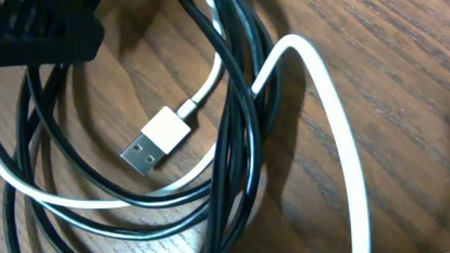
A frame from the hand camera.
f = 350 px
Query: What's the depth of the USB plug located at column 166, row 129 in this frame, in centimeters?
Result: 14.0 cm.
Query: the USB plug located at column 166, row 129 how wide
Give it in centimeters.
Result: 1.5 cm.
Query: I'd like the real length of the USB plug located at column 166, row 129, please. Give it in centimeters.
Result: 2.7 cm.
